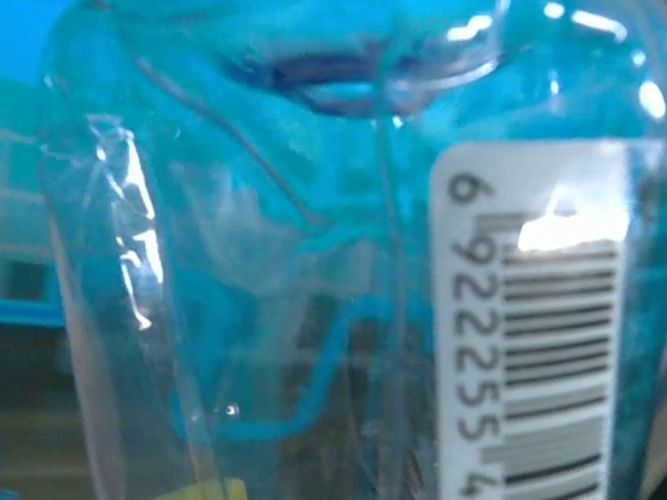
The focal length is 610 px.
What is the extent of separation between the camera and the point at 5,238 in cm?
38.1

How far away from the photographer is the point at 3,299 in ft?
1.302

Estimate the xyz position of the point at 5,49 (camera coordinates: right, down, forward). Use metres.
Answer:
(-0.175, -0.107, 0.337)

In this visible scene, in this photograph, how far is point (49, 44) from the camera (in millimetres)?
345

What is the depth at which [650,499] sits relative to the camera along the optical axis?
0.812m

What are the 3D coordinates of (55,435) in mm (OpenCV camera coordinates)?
(-210, 140, 457)

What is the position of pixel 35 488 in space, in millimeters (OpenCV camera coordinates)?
(-234, 187, 471)

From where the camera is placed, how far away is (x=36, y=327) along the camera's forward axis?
0.413 m

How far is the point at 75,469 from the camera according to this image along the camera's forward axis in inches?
18.83

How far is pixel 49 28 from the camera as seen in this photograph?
1.117 feet

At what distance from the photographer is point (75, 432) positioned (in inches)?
18.20

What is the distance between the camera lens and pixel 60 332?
422 mm
